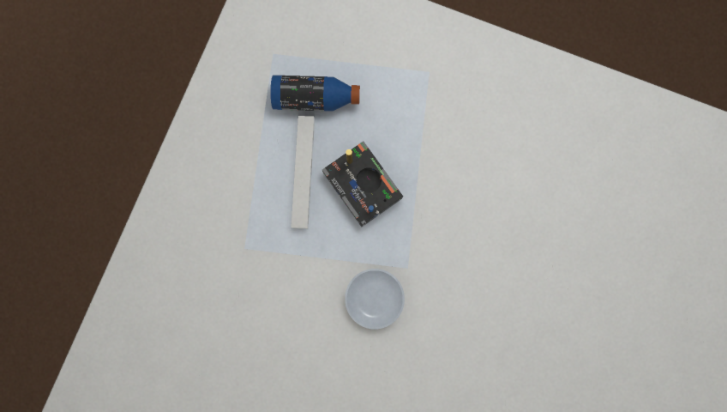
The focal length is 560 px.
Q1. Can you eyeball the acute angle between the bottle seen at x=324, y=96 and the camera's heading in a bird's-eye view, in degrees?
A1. 89°

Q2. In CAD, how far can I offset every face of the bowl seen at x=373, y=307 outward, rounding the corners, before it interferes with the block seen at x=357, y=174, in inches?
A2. 3 in

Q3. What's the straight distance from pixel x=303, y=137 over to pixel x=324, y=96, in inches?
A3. 3 in

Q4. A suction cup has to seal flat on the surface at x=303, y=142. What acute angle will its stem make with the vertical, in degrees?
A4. 0°

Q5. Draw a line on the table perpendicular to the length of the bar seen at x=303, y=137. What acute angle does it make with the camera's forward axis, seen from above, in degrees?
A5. 87°

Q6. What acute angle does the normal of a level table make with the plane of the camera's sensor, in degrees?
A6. 83°

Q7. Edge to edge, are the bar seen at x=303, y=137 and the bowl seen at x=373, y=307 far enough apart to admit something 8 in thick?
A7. No

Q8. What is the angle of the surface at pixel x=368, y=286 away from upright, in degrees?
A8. 88°

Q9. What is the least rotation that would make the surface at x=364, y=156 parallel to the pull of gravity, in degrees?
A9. 90°

